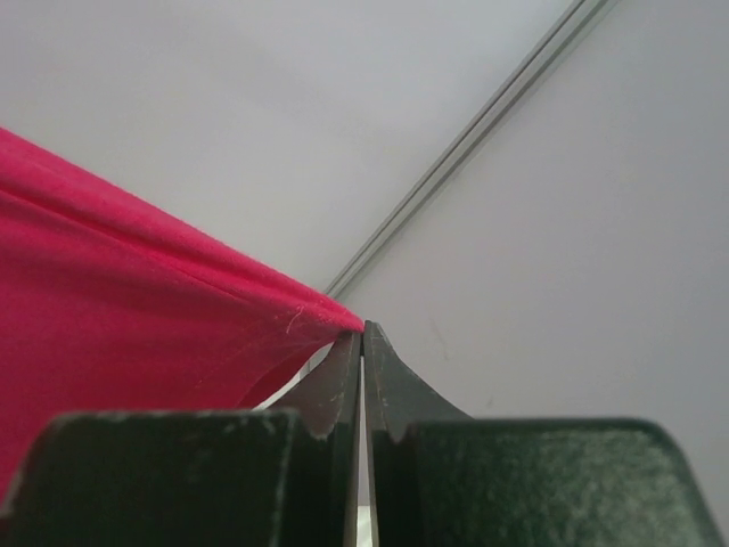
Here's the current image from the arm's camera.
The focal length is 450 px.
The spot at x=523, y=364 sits 0.479m from the camera.
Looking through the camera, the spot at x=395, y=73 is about 0.604m away.
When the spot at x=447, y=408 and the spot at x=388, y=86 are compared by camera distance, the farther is the spot at x=388, y=86.
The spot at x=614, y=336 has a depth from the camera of 0.406m.
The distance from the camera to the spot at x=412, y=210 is 0.752m.
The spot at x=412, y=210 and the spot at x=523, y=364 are 0.356m apart.
